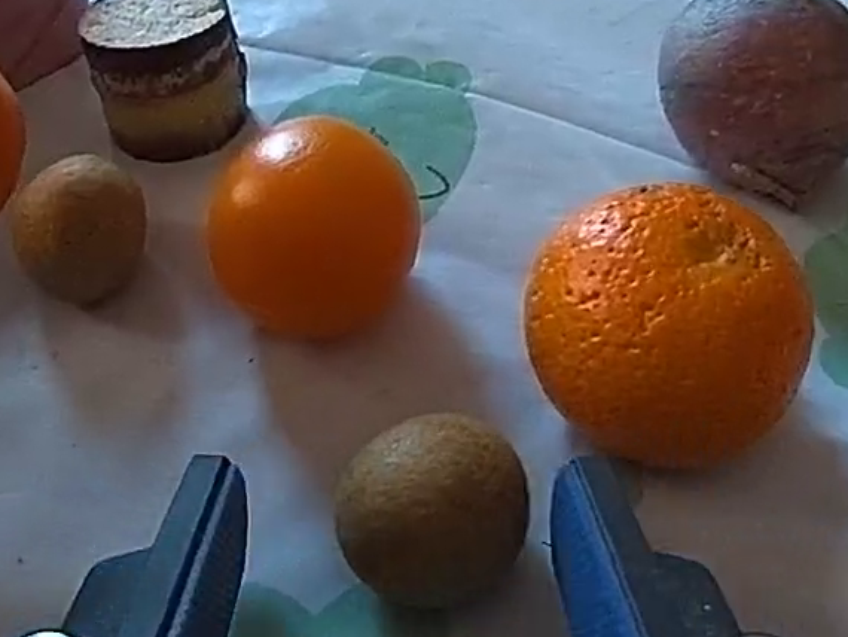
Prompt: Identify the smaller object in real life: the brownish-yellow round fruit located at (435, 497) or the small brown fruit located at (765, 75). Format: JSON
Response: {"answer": "brownish-yellow round fruit"}

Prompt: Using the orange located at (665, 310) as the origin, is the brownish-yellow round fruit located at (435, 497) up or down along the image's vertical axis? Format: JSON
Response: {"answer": "down"}

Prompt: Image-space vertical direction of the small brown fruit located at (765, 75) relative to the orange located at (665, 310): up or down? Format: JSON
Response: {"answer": "up"}

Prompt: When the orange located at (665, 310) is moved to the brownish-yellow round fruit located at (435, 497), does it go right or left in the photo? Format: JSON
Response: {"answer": "left"}

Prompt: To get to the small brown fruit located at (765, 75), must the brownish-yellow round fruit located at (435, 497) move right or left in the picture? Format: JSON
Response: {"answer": "right"}

